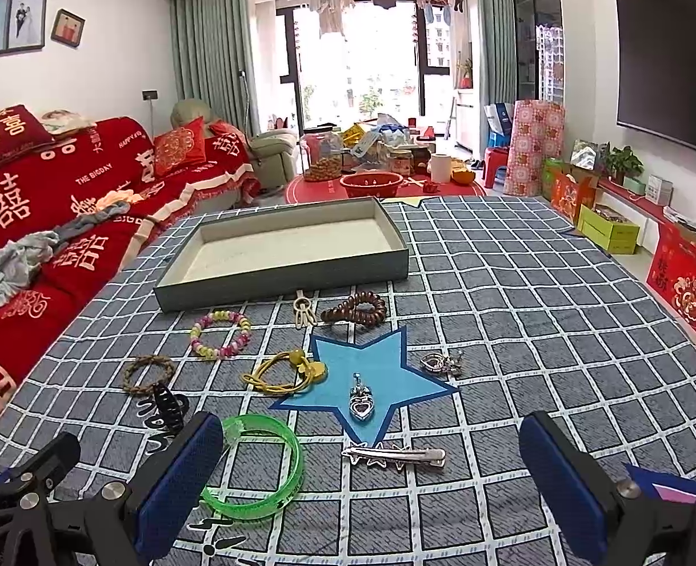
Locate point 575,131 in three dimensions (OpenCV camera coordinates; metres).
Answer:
(1.783, -1.272, 2.198)

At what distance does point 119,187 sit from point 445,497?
7.055ft

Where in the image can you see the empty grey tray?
[288,268]

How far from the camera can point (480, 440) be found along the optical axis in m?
0.201

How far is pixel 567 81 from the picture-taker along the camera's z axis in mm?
2002

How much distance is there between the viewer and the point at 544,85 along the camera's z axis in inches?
91.37

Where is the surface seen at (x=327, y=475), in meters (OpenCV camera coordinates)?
(-0.014, 0.117, 0.192)

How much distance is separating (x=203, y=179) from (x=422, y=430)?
6.250 feet

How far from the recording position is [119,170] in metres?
1.725

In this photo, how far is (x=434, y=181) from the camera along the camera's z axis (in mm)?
1216

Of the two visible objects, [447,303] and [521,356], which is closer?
[521,356]

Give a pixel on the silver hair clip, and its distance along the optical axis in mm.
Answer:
(395, 457), 192 mm

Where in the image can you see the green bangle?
[256,465]

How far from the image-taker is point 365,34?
3833 millimetres

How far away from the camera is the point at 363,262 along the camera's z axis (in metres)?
0.371

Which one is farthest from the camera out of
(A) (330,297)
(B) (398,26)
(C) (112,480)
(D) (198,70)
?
(B) (398,26)

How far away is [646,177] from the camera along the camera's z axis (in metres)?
1.626

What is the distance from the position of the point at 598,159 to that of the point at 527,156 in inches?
22.33

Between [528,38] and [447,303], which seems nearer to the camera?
[447,303]

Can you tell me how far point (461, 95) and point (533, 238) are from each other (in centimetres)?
451.0

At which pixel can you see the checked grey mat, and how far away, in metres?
(494, 325), 0.302 metres
